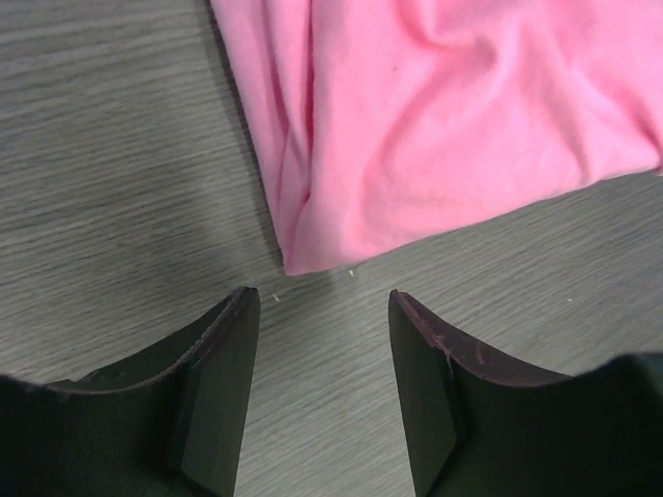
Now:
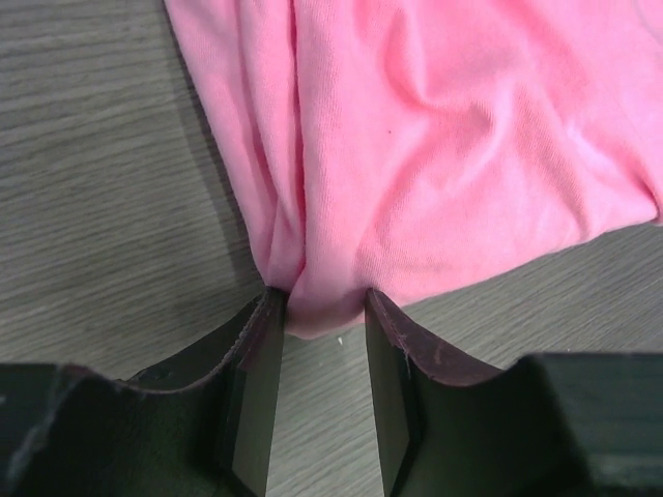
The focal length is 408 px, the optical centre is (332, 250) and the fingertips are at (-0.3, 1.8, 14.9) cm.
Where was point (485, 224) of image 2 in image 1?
[487, 160]
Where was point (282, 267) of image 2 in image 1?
[290, 194]
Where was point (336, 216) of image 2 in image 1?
[341, 144]
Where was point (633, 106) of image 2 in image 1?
[641, 51]
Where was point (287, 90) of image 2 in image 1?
[303, 23]
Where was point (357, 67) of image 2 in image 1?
[370, 5]
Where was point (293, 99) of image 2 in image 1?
[308, 32]
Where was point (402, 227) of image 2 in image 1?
[407, 160]
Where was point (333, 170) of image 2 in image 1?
[339, 99]
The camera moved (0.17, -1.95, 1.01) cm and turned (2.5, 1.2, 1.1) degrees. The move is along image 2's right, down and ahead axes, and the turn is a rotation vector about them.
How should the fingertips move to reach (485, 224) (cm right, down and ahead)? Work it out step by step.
In image 1: (487, 160)
Lens distortion: small
Without the rotation = (487, 160) rotated by (-2.5, -1.2, -1.1) degrees = (474, 176)
Disparity in y = 176 - 224 = -48 px
Pixels from centre = 176 - 250 = -74 px
Depth = (focal length * move down - pixels from centre * move ahead) / disparity = (408 * (-1.95) - (-74) * 1.01) / (-48) = (-795.6 - (-74.74)) / (-48) = -720.86 / (-48) = 15.0 cm
Right of the camera = (x - centre x) * depth / focal length = (485 - 332) * 15.0 / 408 = 5.6 cm
Down from the camera = (y - centre y) * depth / focal length = (224 - 250) * 15.0 / 408 = -1.0 cm
Offset = (right, down, depth) - fingertips = (5.6, -1.0, 15.0) - (-0.3, 1.8, 14.9) = (5.9, -2.8, 0.1) cm
Between the fingers? no
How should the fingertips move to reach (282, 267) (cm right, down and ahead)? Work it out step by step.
In image 1: (290, 194)
Lens distortion: small
Without the rotation = (290, 194) rotated by (-2.5, -1.2, -1.1) degrees = (281, 213)
Disparity in y = 213 - 267 = -54 px
Pixels from centre = 213 - 250 = -37 px
Depth = (focal length * move down - pixels from centre * move ahead) / disparity = (408 * (-1.95) - (-37) * 1.01) / (-54) = (-795.6 - (-37.37)) / (-54) = -758.23 / (-54) = 14.0 cm
Right of the camera = (x - centre x) * depth / focal length = (282 - 332) * 14.0 / 408 = -1.7 cm
Down from the camera = (y - centre y) * depth / focal length = (267 - 250) * 14.0 / 408 = 0.6 cm
Offset = (right, down, depth) - fingertips = (-1.7, 0.6, 14.0) - (-0.3, 1.8, 14.9) = (-1.4, -1.2, -0.9) cm
Between the fingers? maybe
